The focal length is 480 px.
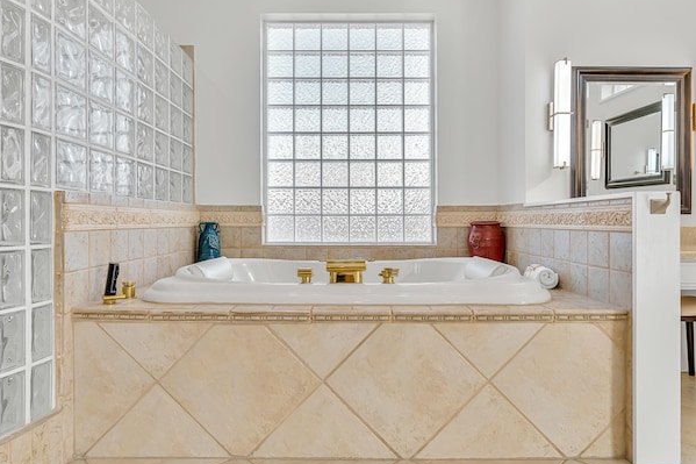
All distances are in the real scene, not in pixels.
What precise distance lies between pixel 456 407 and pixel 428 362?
0.17 metres

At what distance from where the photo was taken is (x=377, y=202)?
2.91 metres

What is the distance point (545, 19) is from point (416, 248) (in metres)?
1.36

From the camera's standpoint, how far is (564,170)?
2.38 m

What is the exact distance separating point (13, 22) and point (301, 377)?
4.33ft

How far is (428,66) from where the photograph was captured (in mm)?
2883

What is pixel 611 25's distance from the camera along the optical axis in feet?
7.88

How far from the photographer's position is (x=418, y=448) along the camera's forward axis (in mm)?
1557

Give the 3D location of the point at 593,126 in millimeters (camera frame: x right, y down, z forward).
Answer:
(1204, -519, 2357)

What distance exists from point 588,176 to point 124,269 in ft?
7.07

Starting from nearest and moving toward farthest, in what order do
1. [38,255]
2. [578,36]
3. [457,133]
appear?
[38,255], [578,36], [457,133]

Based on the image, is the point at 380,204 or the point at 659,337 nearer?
the point at 659,337

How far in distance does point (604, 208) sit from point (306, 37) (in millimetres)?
1974

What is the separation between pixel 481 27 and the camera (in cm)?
279

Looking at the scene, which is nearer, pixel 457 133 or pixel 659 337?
pixel 659 337

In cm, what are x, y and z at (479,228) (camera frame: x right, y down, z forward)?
(73, -2, 268)

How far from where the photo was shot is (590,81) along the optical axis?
2391mm

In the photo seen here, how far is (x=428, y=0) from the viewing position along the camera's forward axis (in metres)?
2.79

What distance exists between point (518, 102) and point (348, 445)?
1.85 m

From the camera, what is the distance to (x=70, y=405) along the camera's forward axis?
1.54m

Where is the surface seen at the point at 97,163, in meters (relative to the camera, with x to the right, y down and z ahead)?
(-0.92, -0.25, 1.77)

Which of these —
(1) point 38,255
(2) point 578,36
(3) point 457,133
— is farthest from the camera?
(3) point 457,133

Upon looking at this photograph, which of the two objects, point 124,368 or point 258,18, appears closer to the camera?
point 124,368
